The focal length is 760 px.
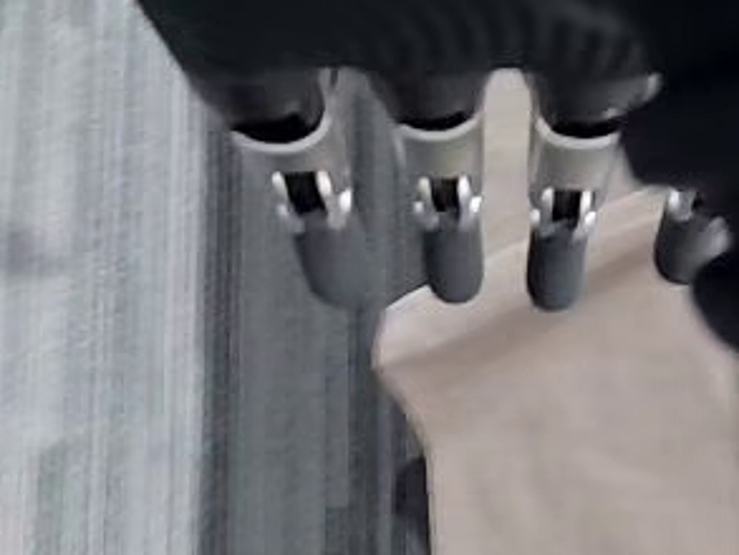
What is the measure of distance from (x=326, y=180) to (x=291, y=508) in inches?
24.46

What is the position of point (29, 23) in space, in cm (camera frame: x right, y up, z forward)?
(-28.2, 21.1, 72.9)

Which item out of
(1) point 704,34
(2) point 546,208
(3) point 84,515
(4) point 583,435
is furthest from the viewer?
(3) point 84,515

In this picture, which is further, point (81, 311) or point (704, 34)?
point (81, 311)

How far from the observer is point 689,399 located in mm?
359

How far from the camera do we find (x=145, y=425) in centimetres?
68.1

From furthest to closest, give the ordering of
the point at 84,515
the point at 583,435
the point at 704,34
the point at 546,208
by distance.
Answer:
the point at 84,515 > the point at 583,435 > the point at 546,208 > the point at 704,34

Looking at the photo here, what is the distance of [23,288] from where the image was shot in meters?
0.673

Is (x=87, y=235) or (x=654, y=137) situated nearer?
(x=654, y=137)

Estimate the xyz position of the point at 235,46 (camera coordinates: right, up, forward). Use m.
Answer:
(-0.015, 0.026, 0.096)

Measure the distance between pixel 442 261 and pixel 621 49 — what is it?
0.104 metres

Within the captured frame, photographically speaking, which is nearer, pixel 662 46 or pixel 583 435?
pixel 662 46

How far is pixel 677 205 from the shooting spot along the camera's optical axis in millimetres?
147

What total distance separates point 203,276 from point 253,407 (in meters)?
0.129

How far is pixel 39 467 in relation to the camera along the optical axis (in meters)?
0.645

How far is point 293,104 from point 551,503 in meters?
0.350

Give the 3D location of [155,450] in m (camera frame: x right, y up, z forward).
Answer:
(-0.181, -0.150, 0.678)

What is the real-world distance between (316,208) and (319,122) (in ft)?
0.068

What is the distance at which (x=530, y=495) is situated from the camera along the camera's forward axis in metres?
0.427

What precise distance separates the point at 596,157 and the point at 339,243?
0.174 ft

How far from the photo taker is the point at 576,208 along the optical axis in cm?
15.3

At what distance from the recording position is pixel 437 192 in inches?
6.27

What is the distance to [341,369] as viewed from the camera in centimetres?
76.5
